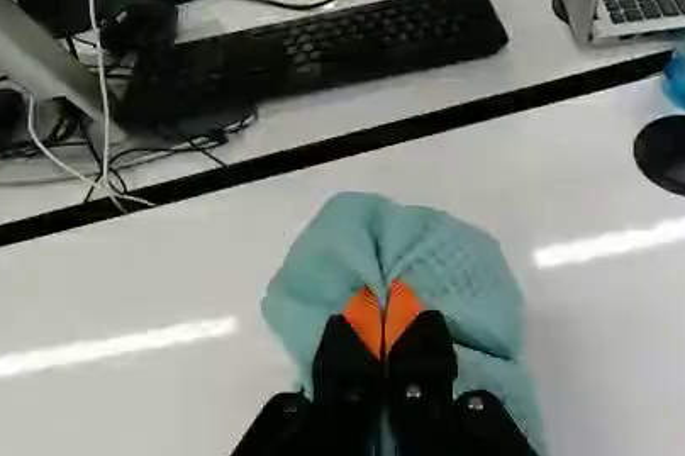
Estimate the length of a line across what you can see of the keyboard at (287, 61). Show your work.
Physical size ≈ 43.7 cm
Edge pixels: (119, 104), (492, 9)
Size in pixels = √((492 - 119)² + (104 - 9)²) = 385 px
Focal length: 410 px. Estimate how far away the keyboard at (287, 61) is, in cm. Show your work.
Depth = focal length · physical size / size in pixels = 410 · 43.7 / 385 = 46.5 cm
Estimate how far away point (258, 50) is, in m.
0.48
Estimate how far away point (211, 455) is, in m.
0.32
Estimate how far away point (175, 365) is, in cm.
35.5
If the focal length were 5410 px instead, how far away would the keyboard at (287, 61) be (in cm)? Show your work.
Depth = focal length · physical size / size in pixels = 5410 · 43.7 / 385 = 614.1 cm
